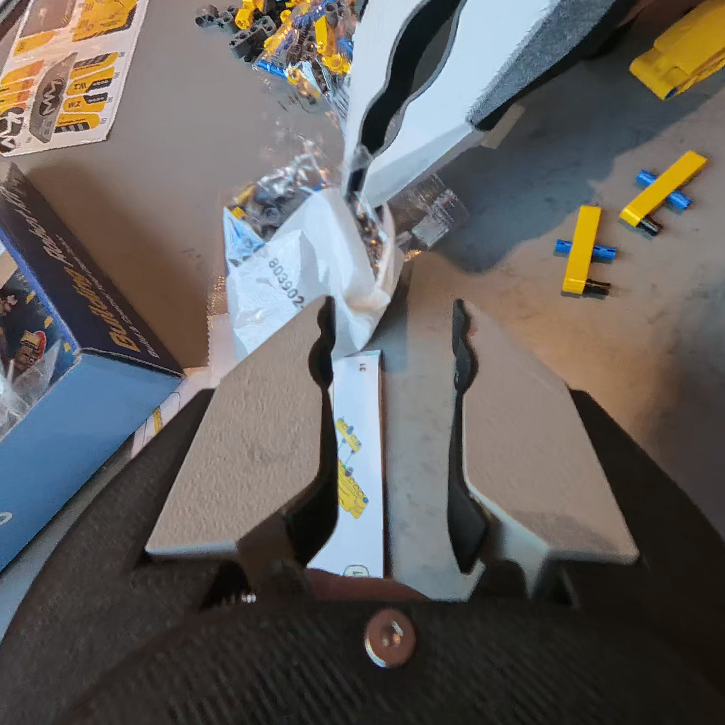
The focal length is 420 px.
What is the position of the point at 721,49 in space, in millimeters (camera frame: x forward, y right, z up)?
(161, 152, 132)

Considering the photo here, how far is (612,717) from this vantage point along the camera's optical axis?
0.04 metres

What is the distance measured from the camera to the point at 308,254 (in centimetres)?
16.4

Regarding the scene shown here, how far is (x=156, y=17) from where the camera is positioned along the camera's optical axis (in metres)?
0.31

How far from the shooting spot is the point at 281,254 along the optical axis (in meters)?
0.17

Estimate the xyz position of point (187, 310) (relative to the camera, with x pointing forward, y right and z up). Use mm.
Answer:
(232, -91, 28)

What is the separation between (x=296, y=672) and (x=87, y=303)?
0.636ft

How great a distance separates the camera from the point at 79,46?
1.066 feet

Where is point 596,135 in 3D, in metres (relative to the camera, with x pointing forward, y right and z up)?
(0.182, 0.108, 0.104)

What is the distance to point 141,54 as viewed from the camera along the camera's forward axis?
0.30 m

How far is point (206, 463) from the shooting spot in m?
0.08

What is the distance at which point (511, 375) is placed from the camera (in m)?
0.10

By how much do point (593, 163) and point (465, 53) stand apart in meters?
0.09

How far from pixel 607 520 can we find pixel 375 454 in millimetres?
120

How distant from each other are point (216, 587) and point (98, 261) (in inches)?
10.13

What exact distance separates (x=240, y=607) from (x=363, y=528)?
0.13 m

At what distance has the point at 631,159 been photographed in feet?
0.57
